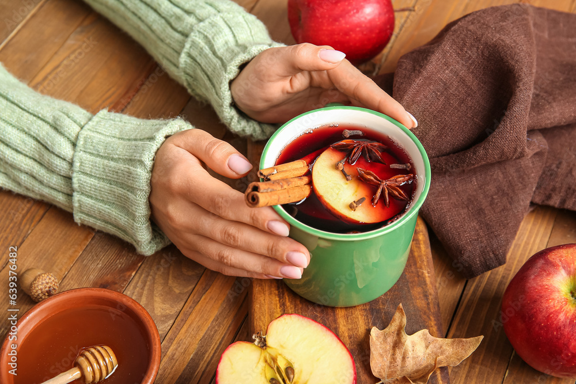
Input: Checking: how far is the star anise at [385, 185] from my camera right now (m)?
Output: 0.374 m
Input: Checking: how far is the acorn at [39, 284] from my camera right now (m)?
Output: 0.418 m
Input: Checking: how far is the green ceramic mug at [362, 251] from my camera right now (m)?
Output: 0.358 m
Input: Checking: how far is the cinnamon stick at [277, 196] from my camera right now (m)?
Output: 0.351 m
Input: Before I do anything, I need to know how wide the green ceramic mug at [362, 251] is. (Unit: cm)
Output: 7.7 cm
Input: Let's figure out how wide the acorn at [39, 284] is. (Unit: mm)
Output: 19 mm
